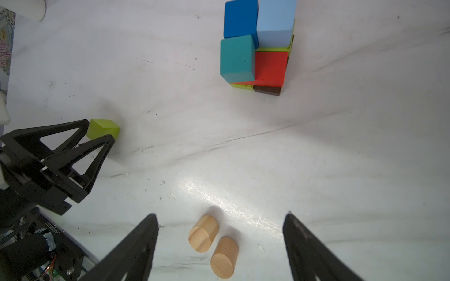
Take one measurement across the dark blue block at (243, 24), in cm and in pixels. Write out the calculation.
True span ≈ 2.9 cm
Edge pixels: (224, 24), (256, 24)
Apparent span = 256 - 224 = 32 px
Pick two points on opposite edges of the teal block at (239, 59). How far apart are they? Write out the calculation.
True span ≈ 3.1 cm
Edge pixels: (220, 59), (255, 59)
Apparent span = 255 - 220 = 35 px
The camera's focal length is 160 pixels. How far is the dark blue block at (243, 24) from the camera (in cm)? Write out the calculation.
Distance = focal length · true span / apparent span = 160 · 2.9 / 32 = 14.5 cm
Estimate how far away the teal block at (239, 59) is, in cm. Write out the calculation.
Distance = focal length · true span / apparent span = 160 · 3.1 / 35 = 14.2 cm
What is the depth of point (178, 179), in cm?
23.6
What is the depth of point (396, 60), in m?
0.15
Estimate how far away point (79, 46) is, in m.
0.30
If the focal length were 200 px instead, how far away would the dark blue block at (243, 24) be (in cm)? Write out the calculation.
Distance = focal length · true span / apparent span = 200 · 2.9 / 32 = 18.1 cm
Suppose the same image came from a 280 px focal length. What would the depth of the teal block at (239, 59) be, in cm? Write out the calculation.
Distance = focal length · true span / apparent span = 280 · 3.1 / 35 = 24.8 cm
